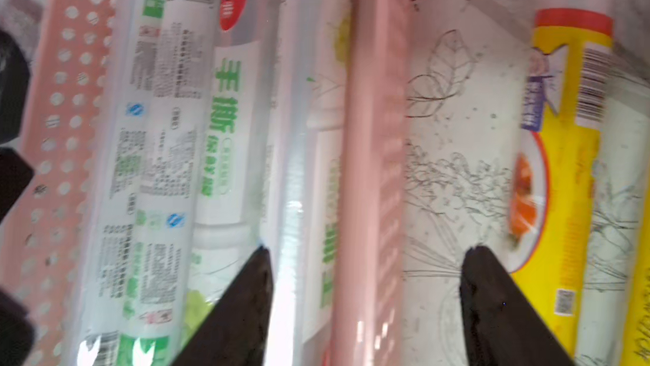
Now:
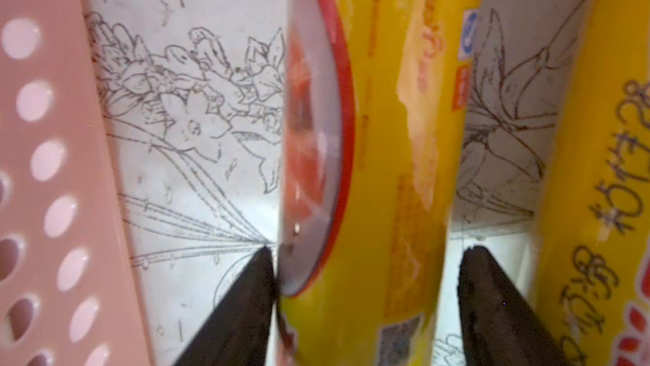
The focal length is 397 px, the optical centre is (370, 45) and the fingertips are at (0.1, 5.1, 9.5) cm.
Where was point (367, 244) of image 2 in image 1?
[553, 247]
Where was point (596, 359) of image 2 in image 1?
out of view
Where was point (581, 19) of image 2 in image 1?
[646, 171]
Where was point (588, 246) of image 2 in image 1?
out of view
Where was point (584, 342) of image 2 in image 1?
out of view
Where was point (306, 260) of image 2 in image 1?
[524, 252]
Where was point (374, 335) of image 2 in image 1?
[554, 292]
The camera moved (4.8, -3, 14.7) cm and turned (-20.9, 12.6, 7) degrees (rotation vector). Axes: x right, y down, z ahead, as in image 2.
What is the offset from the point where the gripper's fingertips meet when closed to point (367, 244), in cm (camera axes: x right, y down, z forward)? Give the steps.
Match in image 1: (553, 247)
Lens distortion: small, but non-square pixels can throw off triangulation
Depth: about 7.4 cm
Right of the camera: about 0.0 cm
Down from the camera: about 3.4 cm
From the fingertips = (right, down, depth) - fingertips = (0.0, 3.4, 7.4) - (0.1, 5.1, 9.5) = (-0.1, -1.7, -2.1) cm
Between the fingers? no
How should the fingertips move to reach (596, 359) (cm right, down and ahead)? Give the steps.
Match in image 1: out of view, so can't triangulate
Depth: about 7.7 cm
Right of the camera: about 4.4 cm
Down from the camera: about 5.7 cm
From the fingertips = (right, down, depth) - fingertips = (4.4, 5.7, 7.7) - (0.1, 5.1, 9.5) = (4.3, 0.6, -1.8) cm
Between the fingers? maybe
